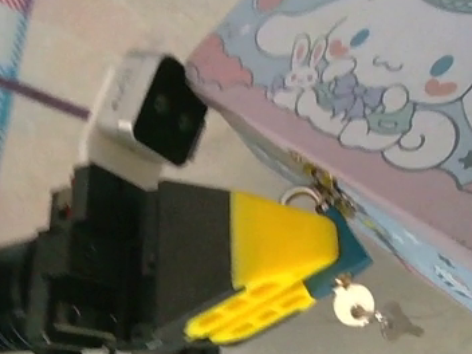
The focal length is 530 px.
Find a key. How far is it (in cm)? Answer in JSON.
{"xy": [357, 306], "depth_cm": 17.7}
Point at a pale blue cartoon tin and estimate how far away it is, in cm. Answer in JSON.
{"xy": [437, 101], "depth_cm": 15.4}
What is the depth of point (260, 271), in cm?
17.3
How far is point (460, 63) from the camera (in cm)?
15.6
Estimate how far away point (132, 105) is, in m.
0.221
